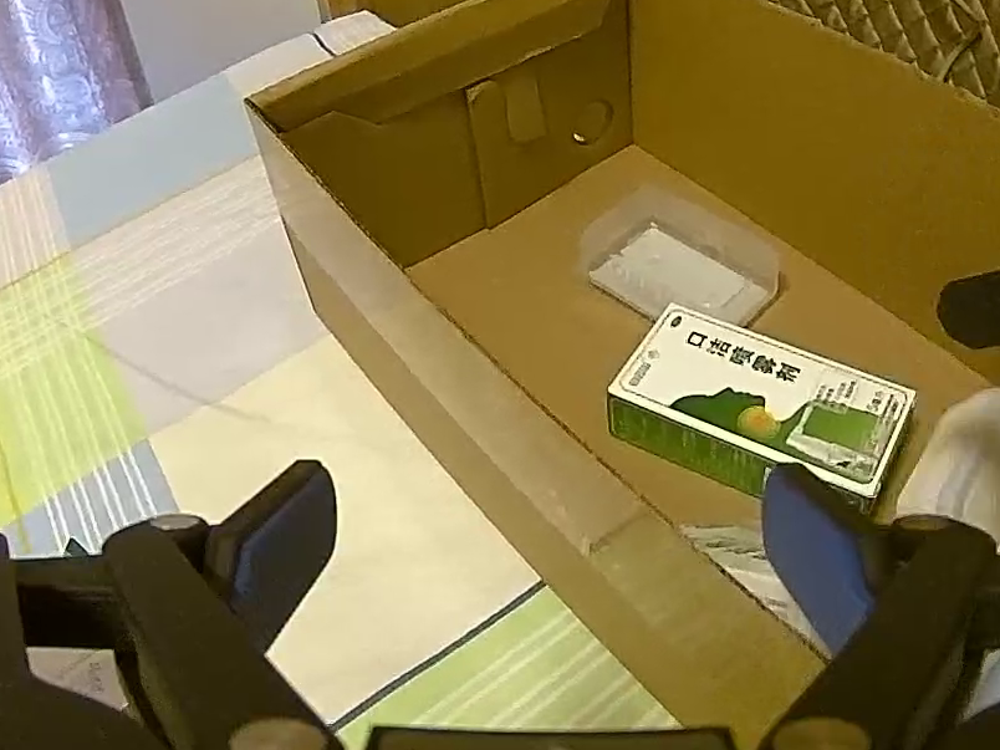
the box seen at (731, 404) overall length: 4.4 inches.
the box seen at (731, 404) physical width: 2.4 inches.
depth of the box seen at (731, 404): 13.8 inches.
